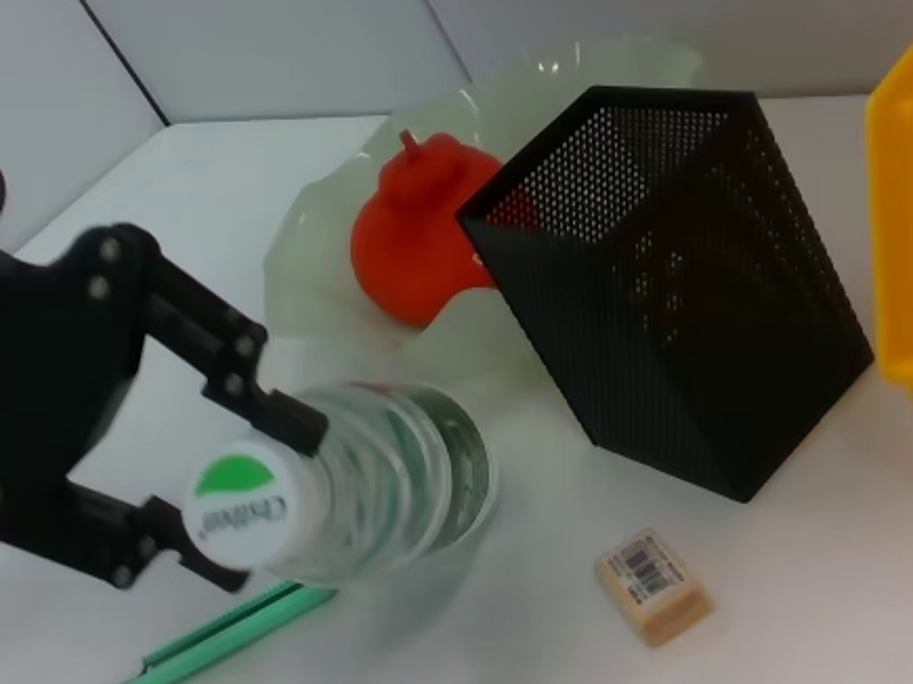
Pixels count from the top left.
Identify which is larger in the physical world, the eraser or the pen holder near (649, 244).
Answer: pen holder
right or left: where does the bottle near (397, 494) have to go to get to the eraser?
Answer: right
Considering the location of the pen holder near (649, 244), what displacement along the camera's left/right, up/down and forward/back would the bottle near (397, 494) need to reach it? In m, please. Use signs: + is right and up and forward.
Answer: 0.07, 0.07, 0.00
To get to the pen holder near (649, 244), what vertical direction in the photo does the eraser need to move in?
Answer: up
